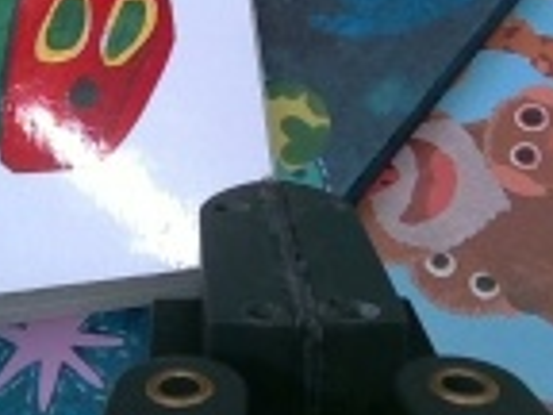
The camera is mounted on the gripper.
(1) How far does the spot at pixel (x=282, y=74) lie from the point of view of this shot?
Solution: 132 mm, roughly.
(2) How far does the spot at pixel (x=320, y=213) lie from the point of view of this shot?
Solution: 93 mm, roughly.
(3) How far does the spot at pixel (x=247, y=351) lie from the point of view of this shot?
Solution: 74 mm, roughly.
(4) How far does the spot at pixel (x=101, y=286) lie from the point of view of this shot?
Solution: 102 mm, roughly.
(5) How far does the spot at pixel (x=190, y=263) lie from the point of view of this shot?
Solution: 93 mm, roughly.
